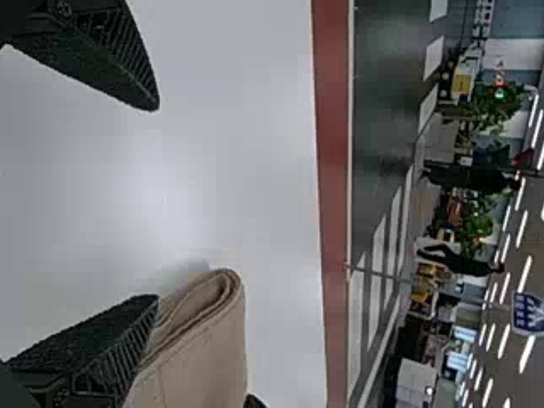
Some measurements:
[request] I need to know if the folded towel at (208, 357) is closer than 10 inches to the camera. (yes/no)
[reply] no
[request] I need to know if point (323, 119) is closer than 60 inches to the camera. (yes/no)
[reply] no
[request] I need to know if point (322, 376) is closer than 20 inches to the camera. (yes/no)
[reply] no
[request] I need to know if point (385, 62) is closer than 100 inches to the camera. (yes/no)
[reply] no
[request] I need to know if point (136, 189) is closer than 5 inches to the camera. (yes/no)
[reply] no
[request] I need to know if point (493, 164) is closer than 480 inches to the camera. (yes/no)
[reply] yes
